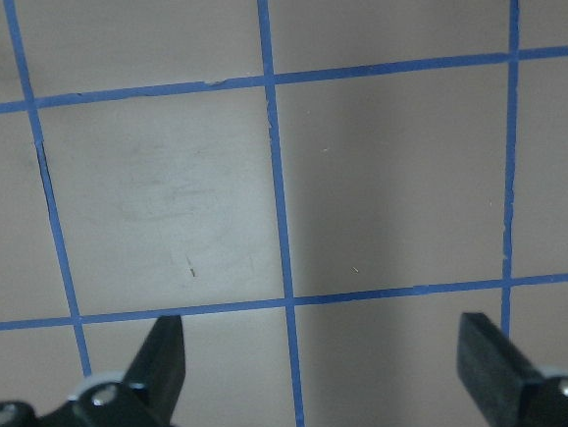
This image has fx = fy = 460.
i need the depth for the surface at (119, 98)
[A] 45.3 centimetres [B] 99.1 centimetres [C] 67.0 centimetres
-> [A]
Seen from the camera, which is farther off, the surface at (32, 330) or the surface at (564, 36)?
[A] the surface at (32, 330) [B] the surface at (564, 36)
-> [A]
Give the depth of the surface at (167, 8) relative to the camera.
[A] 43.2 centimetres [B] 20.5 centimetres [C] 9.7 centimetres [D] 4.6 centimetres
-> [A]
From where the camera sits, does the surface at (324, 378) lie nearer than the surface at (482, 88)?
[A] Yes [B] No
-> [B]
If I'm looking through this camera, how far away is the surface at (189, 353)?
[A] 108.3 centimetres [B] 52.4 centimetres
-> [B]
